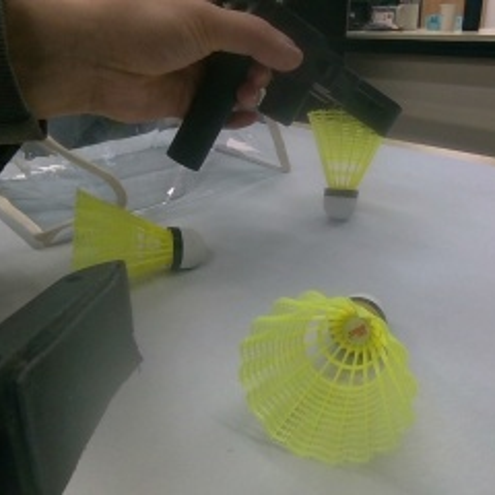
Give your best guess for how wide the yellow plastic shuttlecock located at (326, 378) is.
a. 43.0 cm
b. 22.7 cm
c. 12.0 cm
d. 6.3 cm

d

